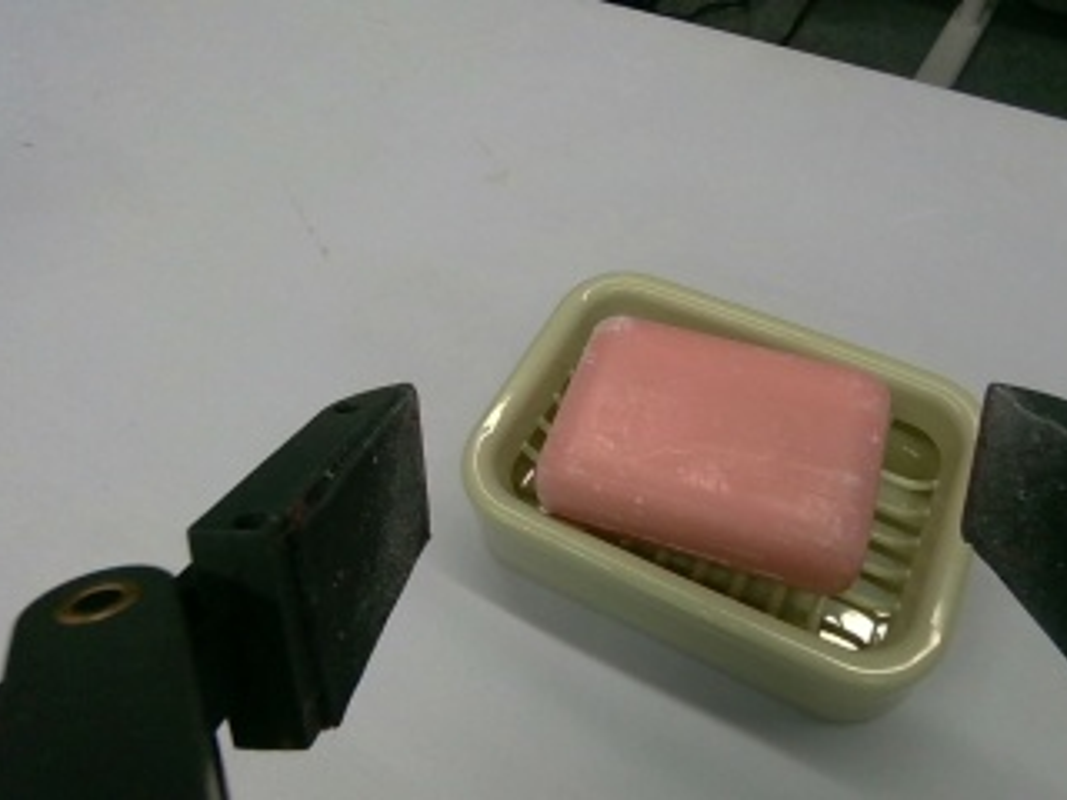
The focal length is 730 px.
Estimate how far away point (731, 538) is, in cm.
16.0
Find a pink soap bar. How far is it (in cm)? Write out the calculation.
Location: (711, 448)
Opposite edges: (561, 412), (875, 490)
Size in the image = sqrt((875 - 561)^2 + (490 - 412)^2) = 324 px
Real size: about 7.4 cm
Distance = focal length * real size / size in the image = 730 * 7.4 / 324 = 16.7 cm
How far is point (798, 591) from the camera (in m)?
0.166
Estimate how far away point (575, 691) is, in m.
0.182
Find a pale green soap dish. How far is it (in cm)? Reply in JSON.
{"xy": [835, 651], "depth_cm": 15.4}
